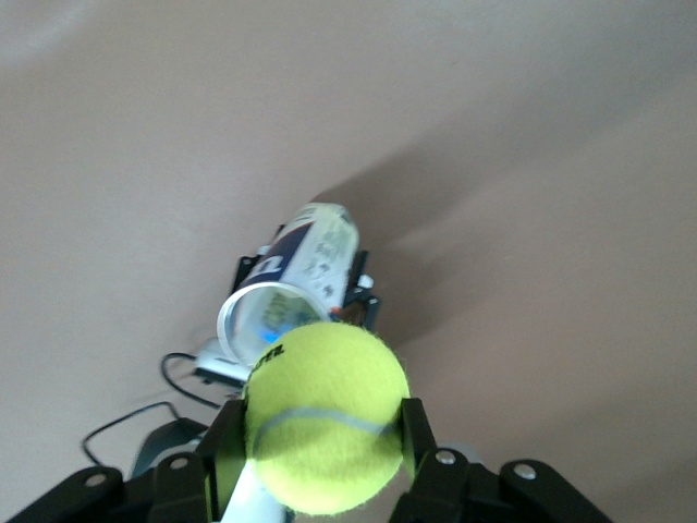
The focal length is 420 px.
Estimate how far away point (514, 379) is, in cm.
51.1
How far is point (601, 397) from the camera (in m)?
0.51
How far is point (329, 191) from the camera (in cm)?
44.3
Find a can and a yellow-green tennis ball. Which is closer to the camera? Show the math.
Can: at (296, 283), depth ≈ 24.4 cm
Yellow-green tennis ball: at (328, 387), depth ≈ 14.2 cm
Depths: 14.2 < 24.4
Answer: yellow-green tennis ball
